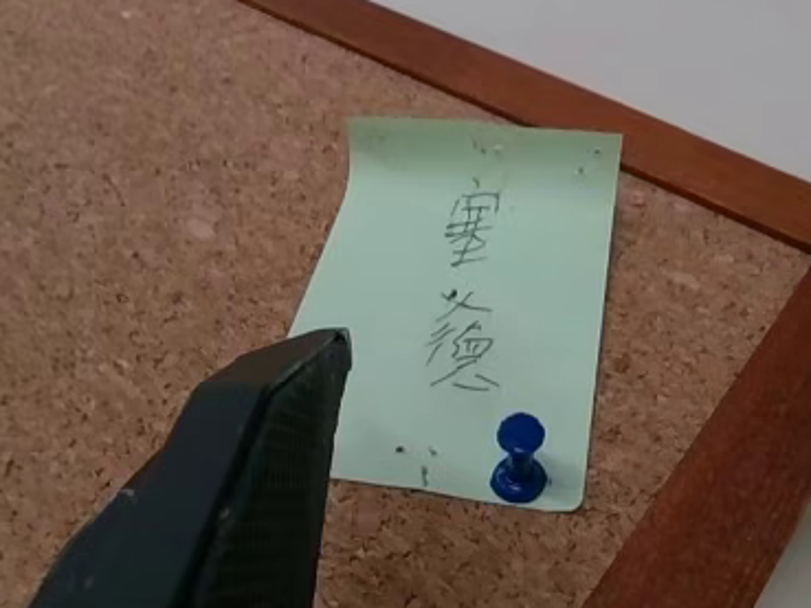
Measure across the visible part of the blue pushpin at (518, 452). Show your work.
Actual size ~ 1.3 cm
Endpoints: (518, 413), (518, 501)
Apparent size = 501 - 413 = 88 px
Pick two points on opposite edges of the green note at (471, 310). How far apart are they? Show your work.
Actual size ~ 5.1 cm
Endpoints: (305, 293), (600, 324)
Apparent size = sqrt((600 - 305)**2 + (324 - 293)**2) = 297 px
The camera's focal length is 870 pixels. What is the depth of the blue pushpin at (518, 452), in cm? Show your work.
Distance = focal length * actual size / apparent size = 870 * 1.3 / 88 = 12.9 cm
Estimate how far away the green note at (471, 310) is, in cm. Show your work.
Distance = focal length * actual size / apparent size = 870 * 5.1 / 297 = 14.9 cm
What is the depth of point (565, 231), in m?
0.163
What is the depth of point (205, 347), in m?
0.141
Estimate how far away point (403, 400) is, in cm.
13.5
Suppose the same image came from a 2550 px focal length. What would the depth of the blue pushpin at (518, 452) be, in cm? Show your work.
Distance = focal length * actual size / apparent size = 2550 * 1.3 / 88 = 37.7 cm
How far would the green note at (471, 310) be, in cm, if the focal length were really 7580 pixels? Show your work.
Distance = focal length * actual size / apparent size = 7580 * 5.1 / 297 = 130.2 cm
